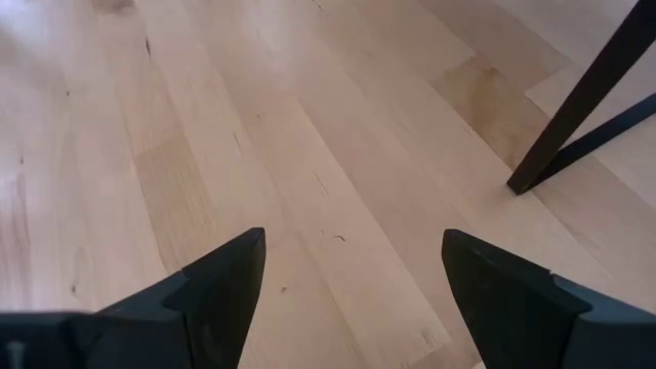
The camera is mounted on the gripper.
Which of the spot at pixel 560,86 and the shelf leg located at 584,103 is at the front, depth-wise?
Answer: the shelf leg located at 584,103
Quick one: depth of the spot at pixel 402,320 in inches? No need to be exact.
Answer: 7 inches
The spot at pixel 366,108 to the shelf leg located at 584,103, how far in inches? No need to be exact.
Answer: 6 inches
6.2 inches — is the spot at pixel 467,265 closer than that to the camera? True or false?
Answer: true
What's the camera-distance offset of the spot at pixel 128,109 beyond the spot at pixel 447,139 in inches? No need to be exact.
Answer: 3 inches
Compute the depth of the spot at pixel 366,108 in camera coordinates. In inches, please. No need to be exact.
Answer: 10 inches
how far away is the spot at pixel 128,109 from the spot at pixel 447,139
In inches, please. No need to be exact.
Answer: 11 inches
Along the viewing direction, how far away is the spot at pixel 219,181 in inches? No need to be exact.
Answer: 10 inches
